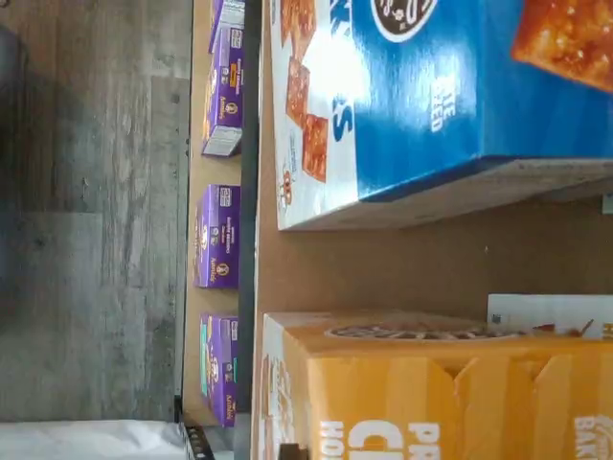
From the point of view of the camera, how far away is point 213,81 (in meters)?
0.823

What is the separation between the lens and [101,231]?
3.231 ft

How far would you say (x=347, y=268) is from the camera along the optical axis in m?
0.339

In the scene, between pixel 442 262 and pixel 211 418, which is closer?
pixel 442 262

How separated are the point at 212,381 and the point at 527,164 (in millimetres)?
730

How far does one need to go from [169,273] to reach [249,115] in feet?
2.216

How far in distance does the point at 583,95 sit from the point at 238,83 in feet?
2.325

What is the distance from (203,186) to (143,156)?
133mm

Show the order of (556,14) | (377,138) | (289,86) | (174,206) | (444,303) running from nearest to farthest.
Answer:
(556,14) → (377,138) → (289,86) → (444,303) → (174,206)

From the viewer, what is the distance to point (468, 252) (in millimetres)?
360

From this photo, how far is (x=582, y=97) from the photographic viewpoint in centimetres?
12.8

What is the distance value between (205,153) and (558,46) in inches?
34.23

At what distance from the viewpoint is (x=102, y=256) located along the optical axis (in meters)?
0.982

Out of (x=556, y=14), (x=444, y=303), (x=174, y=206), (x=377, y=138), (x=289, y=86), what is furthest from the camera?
(x=174, y=206)

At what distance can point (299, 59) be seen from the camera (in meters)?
0.271

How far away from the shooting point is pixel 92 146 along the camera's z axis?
0.992 m

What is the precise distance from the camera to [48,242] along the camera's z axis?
0.961 m

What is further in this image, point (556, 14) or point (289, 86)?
point (289, 86)

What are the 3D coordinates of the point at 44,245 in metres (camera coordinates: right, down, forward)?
(-0.445, 0.009, 0.959)

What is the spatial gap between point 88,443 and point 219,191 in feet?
1.464

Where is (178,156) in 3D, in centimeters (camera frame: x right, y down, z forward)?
(-24.3, -14.9, 103.1)

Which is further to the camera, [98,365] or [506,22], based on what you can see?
[98,365]

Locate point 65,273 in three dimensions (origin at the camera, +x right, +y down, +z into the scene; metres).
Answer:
(-0.413, 0.055, 0.964)
